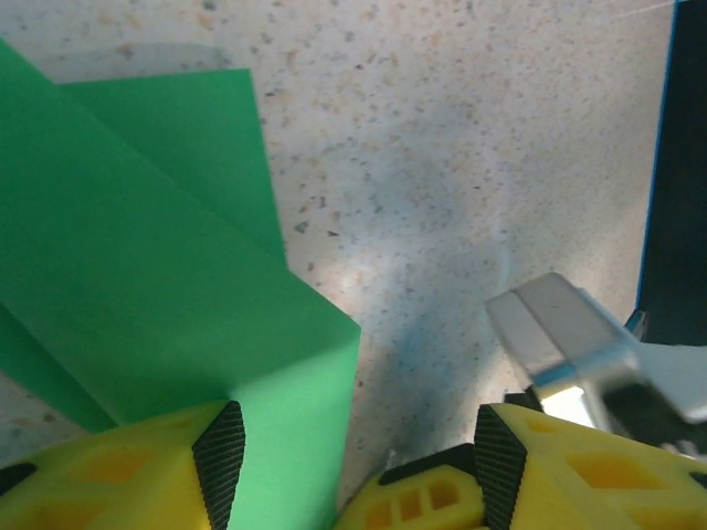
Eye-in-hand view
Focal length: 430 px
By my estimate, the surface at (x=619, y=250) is 40.4 cm from the camera.
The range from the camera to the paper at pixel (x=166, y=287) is 7.6 cm.
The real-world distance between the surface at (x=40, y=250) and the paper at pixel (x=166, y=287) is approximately 1.9 cm.
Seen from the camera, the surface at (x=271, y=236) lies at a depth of 10.9 cm.
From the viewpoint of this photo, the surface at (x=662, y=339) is 56.6 cm away.
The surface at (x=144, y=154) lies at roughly 8.3 cm from the camera.
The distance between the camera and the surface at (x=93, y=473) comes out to 6.7 cm.
